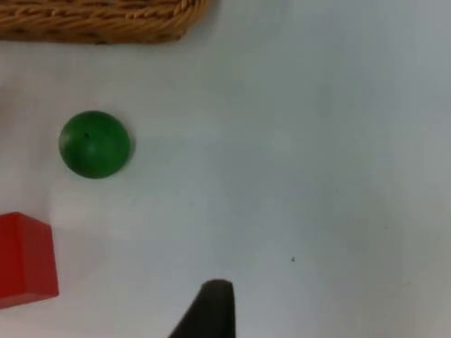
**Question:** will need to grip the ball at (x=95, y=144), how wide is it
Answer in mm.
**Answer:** 44

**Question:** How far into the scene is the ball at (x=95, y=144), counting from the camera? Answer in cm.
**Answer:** 35.0

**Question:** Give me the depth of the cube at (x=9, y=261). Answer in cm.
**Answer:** 31.8

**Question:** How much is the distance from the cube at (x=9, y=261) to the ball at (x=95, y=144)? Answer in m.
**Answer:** 0.084

